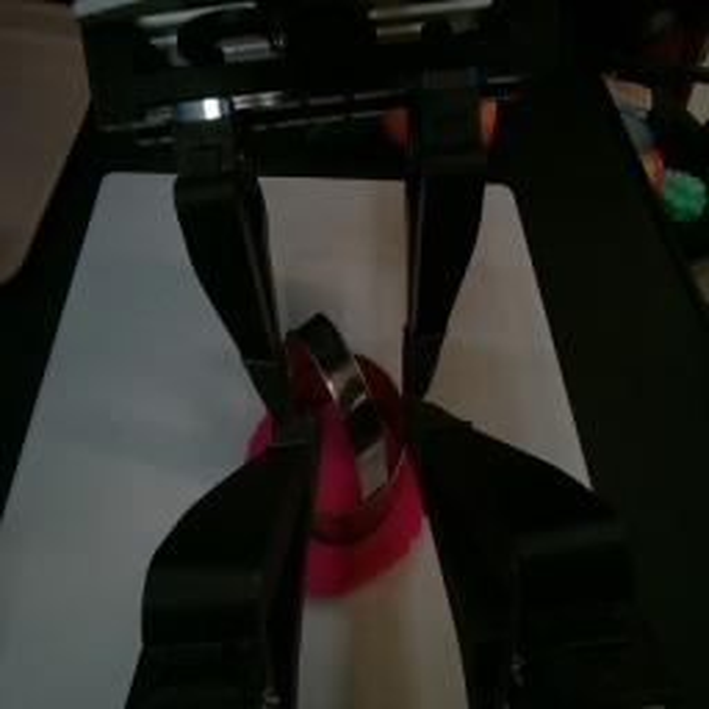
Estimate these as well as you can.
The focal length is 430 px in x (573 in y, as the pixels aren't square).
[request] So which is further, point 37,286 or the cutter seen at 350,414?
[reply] point 37,286
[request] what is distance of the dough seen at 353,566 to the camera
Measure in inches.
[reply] 6.9
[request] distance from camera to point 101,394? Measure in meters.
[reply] 0.214
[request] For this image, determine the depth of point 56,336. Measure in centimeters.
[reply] 22.5
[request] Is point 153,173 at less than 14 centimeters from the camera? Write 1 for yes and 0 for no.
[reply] 0
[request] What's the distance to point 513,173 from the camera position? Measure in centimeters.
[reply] 30.4
